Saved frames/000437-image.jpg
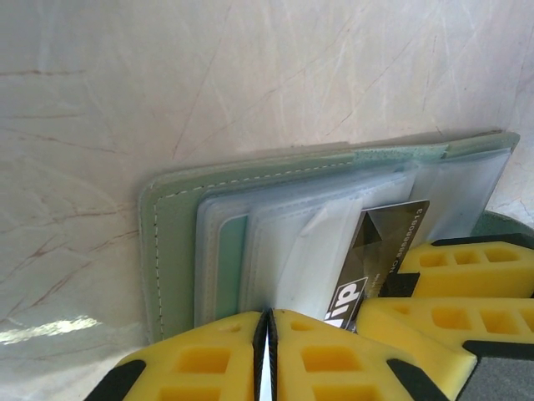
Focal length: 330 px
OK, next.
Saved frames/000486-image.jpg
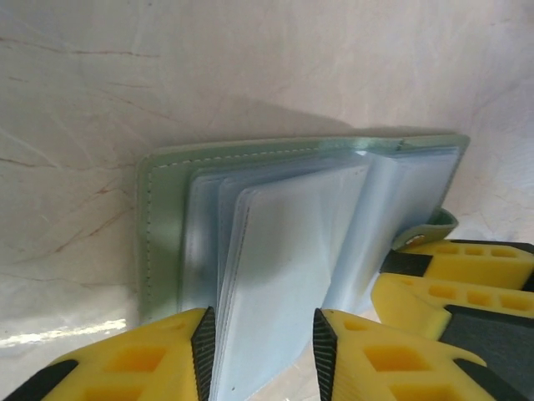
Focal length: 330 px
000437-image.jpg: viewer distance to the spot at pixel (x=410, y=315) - 0.106 m
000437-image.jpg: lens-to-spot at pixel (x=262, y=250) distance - 0.079 m
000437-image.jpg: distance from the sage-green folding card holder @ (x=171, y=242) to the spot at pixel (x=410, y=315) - 0.081 m
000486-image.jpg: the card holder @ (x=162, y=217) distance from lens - 0.092 m
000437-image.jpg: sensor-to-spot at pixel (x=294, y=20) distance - 0.065 m
